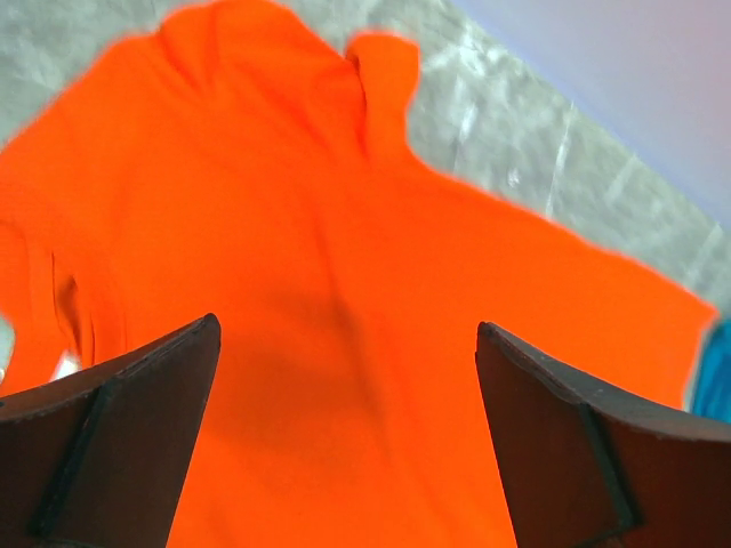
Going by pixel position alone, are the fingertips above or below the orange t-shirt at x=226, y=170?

below

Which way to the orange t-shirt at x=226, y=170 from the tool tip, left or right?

left

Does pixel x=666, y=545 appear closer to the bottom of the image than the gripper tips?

yes

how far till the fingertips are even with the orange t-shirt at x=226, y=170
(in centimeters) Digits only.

14.4

